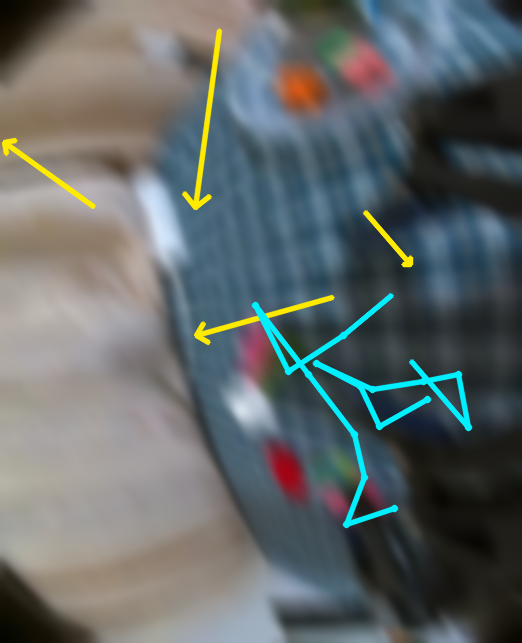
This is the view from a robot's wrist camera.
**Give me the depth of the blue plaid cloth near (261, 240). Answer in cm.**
23.1

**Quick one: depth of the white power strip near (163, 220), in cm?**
33.8

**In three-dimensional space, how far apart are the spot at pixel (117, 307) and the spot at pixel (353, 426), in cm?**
37.1

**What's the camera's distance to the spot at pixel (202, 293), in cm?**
33.5

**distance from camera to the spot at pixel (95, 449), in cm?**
30.1

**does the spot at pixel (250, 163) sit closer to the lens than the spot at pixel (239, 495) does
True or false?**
true

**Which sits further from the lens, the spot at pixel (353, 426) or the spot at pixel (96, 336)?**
spot at pixel (96, 336)

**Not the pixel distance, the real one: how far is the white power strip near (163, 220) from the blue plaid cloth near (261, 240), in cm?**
21.6

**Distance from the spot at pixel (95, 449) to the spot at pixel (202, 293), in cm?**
34.7

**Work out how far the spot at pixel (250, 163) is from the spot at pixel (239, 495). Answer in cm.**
60.8

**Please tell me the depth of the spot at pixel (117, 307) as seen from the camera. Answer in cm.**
33.3

